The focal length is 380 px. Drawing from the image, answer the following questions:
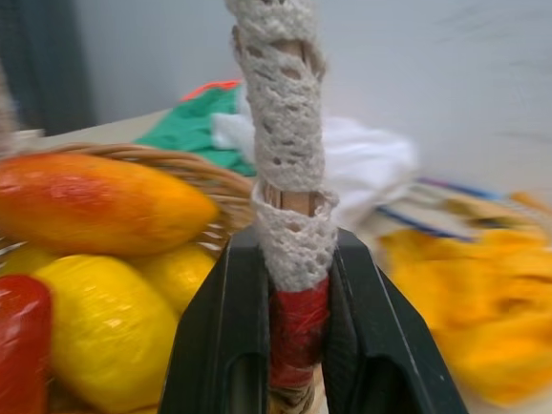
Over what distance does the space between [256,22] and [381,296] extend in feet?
0.16

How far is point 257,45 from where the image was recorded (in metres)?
0.06

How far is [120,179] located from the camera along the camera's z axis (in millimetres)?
178

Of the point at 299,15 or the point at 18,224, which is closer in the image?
the point at 299,15

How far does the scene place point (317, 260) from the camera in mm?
67

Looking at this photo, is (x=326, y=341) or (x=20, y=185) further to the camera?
(x=20, y=185)

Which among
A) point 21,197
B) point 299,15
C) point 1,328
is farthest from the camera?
point 21,197

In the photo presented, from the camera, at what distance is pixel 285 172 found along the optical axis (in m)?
0.07

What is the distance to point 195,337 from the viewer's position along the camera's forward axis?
5.8 centimetres

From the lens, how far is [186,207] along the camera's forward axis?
0.649ft

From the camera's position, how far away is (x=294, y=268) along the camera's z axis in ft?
0.22

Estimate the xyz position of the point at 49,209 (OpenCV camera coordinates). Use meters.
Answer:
(-0.103, 0.001, 0.166)

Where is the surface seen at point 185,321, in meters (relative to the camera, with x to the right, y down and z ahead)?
(-0.015, 0.019, 0.060)

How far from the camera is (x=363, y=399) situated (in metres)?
0.06

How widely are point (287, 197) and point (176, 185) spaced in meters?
0.14

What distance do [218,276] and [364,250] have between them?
0.03 m

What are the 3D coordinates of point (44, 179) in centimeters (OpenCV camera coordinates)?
(-10.6, -1.2, 16.7)

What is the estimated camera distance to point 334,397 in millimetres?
65

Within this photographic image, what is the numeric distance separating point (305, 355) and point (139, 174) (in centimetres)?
14.4

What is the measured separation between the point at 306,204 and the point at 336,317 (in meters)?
0.02

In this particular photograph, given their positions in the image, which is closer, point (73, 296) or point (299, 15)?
point (299, 15)

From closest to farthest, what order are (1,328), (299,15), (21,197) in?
(299,15) → (1,328) → (21,197)
